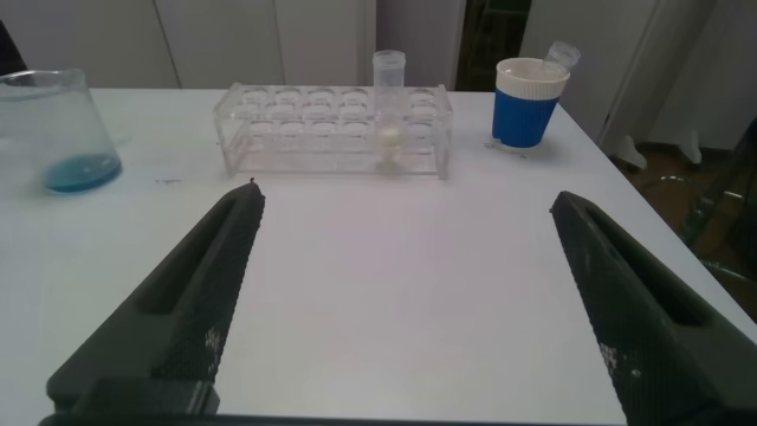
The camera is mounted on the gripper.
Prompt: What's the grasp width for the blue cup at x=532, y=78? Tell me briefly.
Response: 6.2 cm wide.

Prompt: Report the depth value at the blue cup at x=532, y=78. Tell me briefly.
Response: 43.6 cm from the camera.

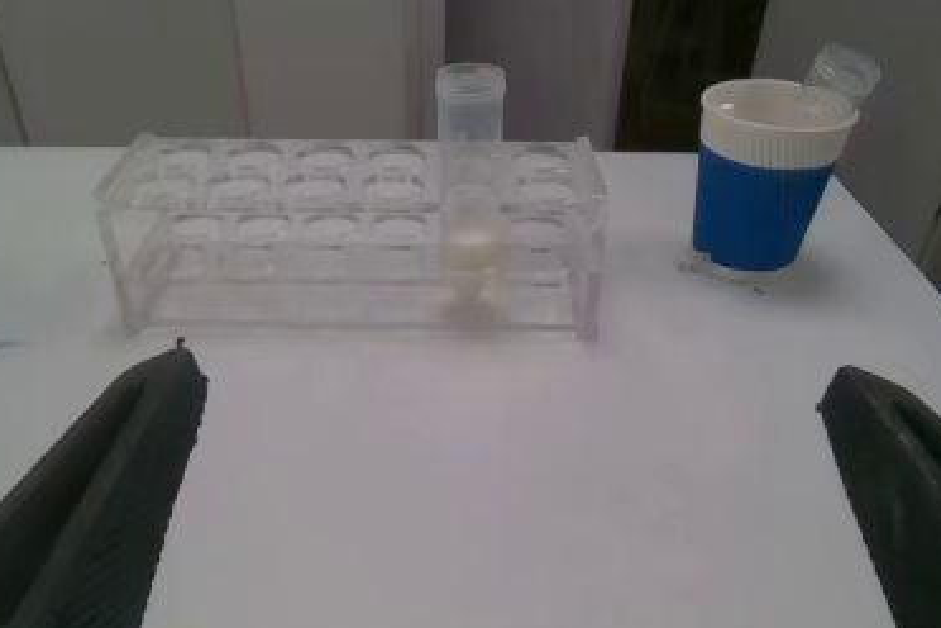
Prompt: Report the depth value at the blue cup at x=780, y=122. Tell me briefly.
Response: 43.6 cm from the camera.

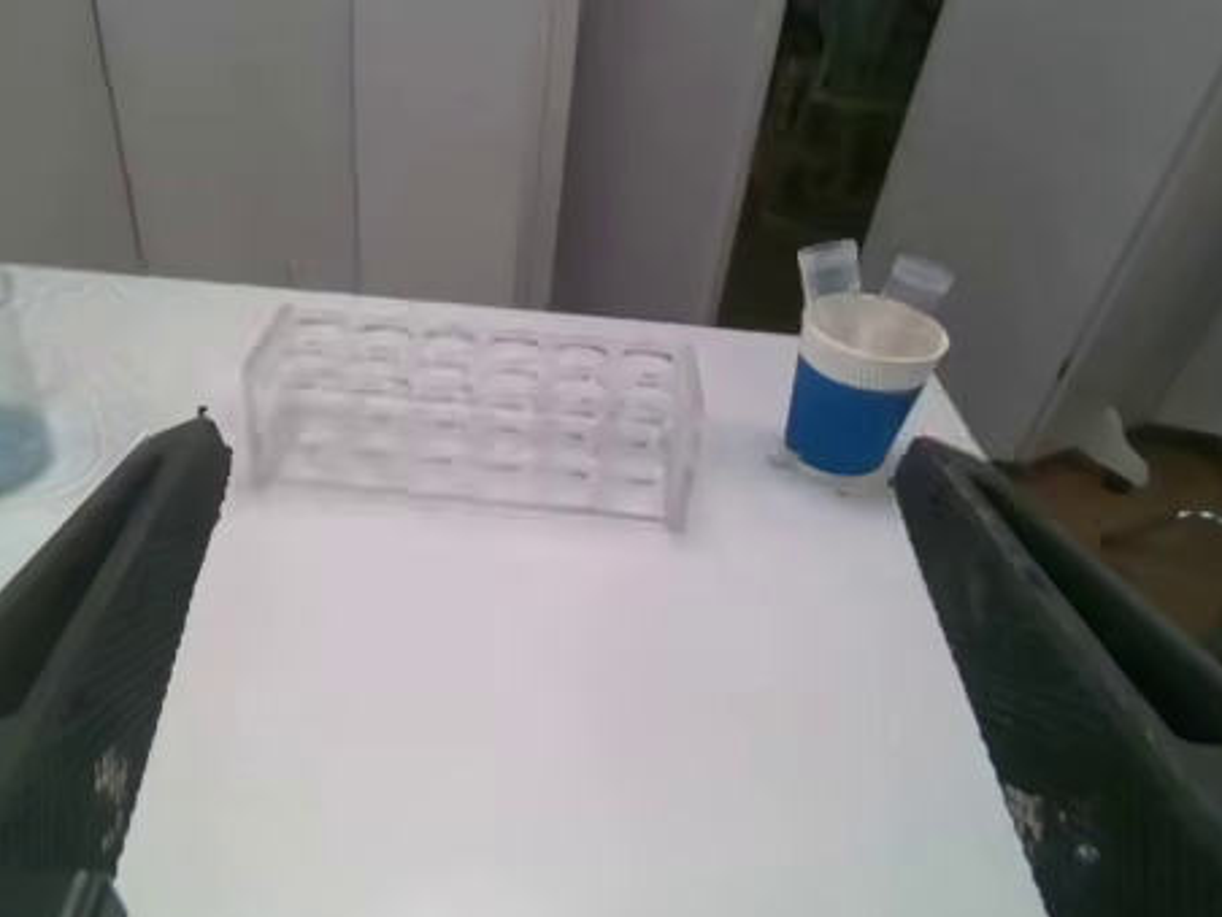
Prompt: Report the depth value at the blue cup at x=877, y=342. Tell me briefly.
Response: 49.1 cm from the camera.

